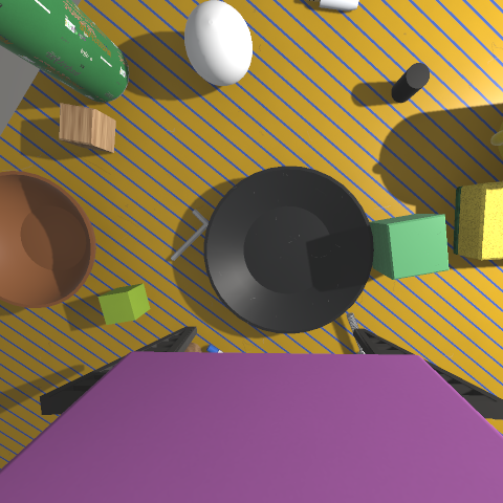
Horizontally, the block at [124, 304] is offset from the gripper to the left.
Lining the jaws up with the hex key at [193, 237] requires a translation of 3.3 inches to the left and 1.7 inches up.
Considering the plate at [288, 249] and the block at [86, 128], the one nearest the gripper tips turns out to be the plate.
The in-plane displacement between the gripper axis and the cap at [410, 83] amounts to 4.4 inches to the right and 6.8 inches up.
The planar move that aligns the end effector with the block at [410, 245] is 4.4 inches to the right and 1.5 inches up.
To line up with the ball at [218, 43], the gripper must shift left.
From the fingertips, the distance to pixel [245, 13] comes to 10.8 inches.
